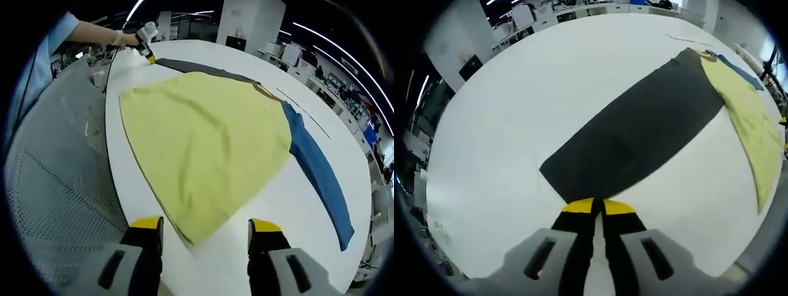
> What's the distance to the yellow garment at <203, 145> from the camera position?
about 0.190 m
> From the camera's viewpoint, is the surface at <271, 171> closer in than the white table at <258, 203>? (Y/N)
N
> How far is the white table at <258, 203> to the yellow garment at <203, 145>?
about 0.113 m
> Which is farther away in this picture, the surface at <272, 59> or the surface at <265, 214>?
the surface at <272, 59>
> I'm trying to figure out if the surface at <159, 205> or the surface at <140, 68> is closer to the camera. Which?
the surface at <159, 205>
